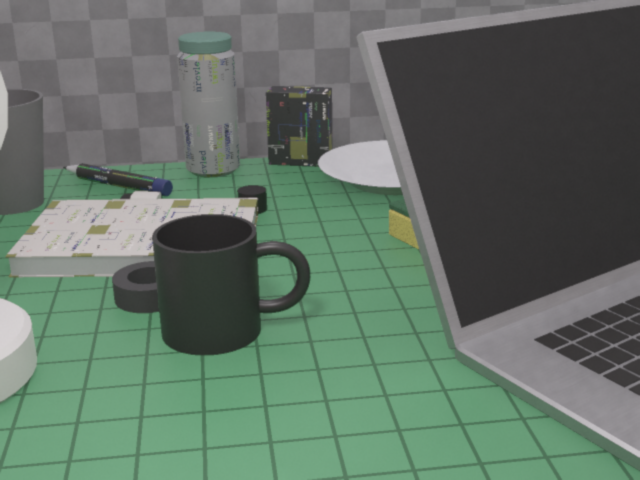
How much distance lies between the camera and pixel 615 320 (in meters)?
0.610

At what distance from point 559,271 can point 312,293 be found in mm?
188

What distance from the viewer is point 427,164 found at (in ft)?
1.955

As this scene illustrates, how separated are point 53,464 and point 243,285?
0.170m

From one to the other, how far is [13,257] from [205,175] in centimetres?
28.0

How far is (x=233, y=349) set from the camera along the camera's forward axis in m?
0.603

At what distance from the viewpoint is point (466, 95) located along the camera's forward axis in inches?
24.55

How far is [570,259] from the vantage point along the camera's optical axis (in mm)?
648

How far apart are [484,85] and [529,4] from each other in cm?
73.9

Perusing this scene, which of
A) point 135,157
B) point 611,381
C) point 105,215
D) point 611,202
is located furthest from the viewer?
point 135,157

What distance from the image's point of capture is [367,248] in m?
0.767

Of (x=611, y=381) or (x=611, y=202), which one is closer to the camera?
(x=611, y=381)

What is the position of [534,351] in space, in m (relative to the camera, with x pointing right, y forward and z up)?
(0.141, 0.574, -0.073)

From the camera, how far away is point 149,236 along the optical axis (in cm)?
75.0

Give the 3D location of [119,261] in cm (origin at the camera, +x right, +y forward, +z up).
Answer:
(-16.5, 71.7, -1.8)

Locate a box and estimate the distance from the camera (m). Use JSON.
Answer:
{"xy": [298, 125], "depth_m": 0.967}

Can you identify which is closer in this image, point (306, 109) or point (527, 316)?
point (527, 316)

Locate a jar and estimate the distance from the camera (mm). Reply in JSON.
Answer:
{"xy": [208, 103], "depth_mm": 916}

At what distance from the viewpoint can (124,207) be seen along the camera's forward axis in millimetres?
817
